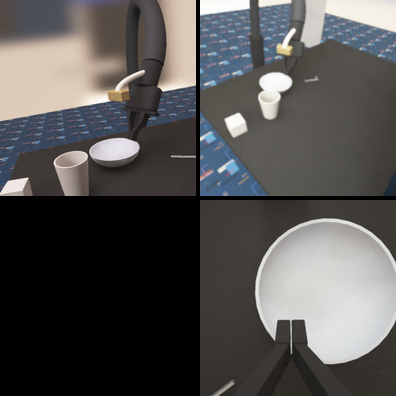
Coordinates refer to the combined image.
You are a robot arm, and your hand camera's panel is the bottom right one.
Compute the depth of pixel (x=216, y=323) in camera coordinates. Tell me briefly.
The picture puts pixel (x=216, y=323) at a depth of 15.7 cm.
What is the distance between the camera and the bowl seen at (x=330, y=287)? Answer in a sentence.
In this image, the depth of the bowl seen at (x=330, y=287) is roughly 16.0 cm.
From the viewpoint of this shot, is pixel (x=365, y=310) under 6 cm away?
no
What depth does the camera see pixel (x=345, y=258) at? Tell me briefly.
Looking through the camera, pixel (x=345, y=258) is about 15.6 cm away.
